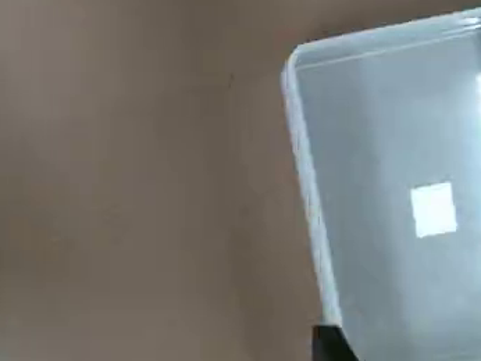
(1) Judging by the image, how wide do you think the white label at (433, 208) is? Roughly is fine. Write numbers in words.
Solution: thirty-six millimetres
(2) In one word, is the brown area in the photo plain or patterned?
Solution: Plain
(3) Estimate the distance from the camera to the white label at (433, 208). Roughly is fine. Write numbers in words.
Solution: four hundred seventy-six millimetres
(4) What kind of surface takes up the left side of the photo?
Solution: It is a plain, smooth brown surface.
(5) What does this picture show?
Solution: A clear or whitish plastic container with a small white square in it sits on a brown surface, with a dark object poking in at the bottom edge.
